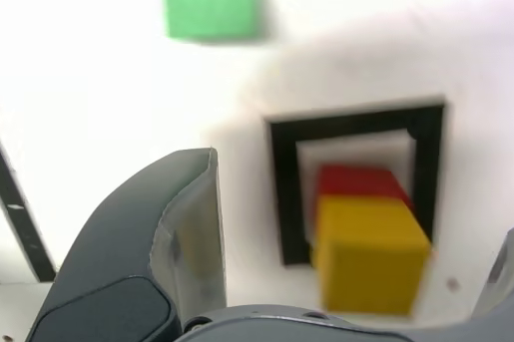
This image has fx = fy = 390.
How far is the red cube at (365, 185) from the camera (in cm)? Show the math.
Real span ≈ 4.4 cm
Opposite edges: (318, 179), (404, 190)
Span in pixels = √((404 - 318)² + (190 - 179)²) = 87 px
Distance = focal length × real span / span in pixels = 390 × 4.4 / 87 = 19.7 cm
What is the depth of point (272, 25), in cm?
20.0
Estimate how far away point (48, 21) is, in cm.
21.2
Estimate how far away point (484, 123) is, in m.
0.209
